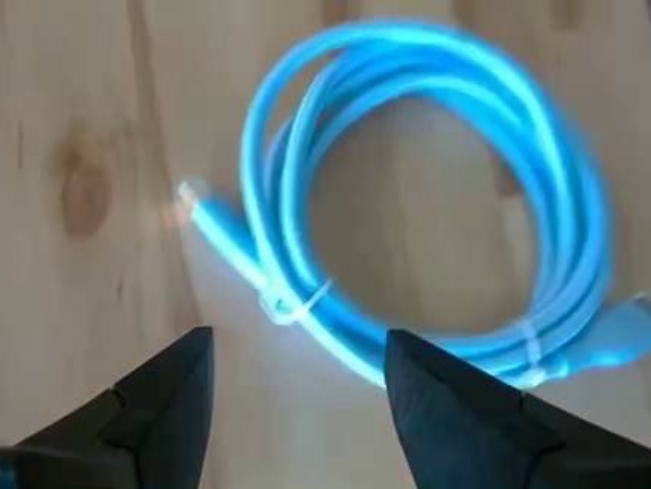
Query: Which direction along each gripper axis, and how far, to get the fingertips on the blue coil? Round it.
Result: right 4 centimeters, up 7 centimeters and forward 9 centimeters
